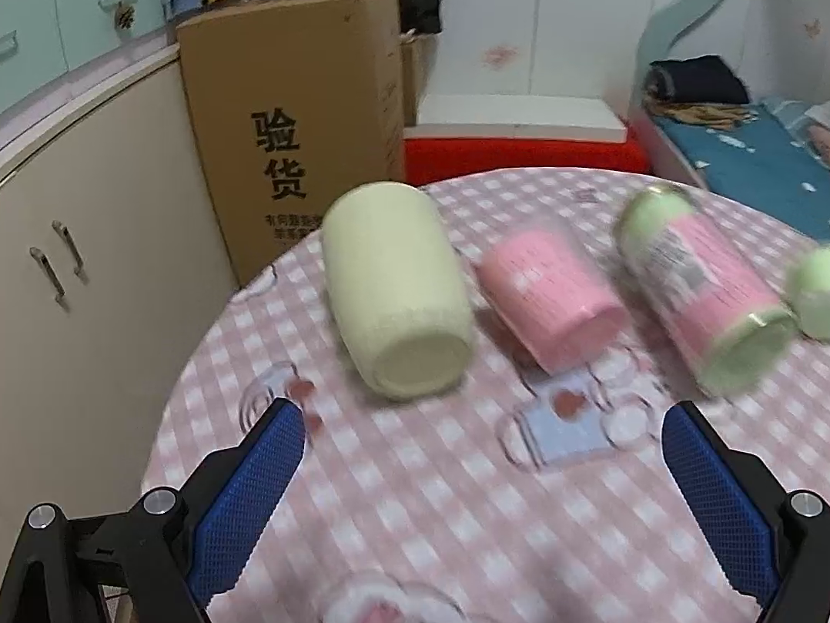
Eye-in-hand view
**On screen, is the cardboard box at x=292, y=85 positioned down or up compared with the pink cup?**
Up

**i need to know: does the cardboard box at x=292, y=85 go farther from the camera or closer to the camera when it's moved to the pink cup?**
Closer

**Pretend the robot grabs the pink cup and brings it to the cardboard box at x=292, y=85. Does the gripper carry it left or right in the frame?**
Left

**Is the pink cup too wide to fit between gripper fingers that open to 4 inches? Answer yes or no.**
No

